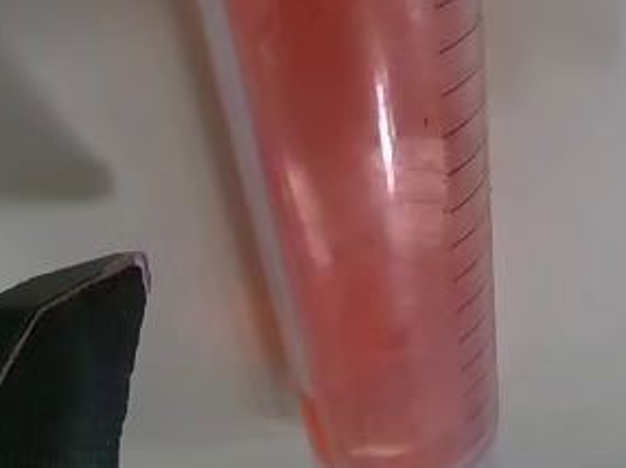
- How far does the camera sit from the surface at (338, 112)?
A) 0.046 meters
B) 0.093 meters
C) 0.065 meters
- B
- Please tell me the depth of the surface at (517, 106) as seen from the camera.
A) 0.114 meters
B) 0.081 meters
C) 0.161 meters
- A
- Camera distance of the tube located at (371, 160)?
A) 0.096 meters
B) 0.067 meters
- A
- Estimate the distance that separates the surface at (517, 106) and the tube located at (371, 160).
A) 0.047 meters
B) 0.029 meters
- B
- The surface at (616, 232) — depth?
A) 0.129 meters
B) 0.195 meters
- A
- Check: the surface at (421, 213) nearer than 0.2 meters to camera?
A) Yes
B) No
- A
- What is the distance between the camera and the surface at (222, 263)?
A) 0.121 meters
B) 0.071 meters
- A
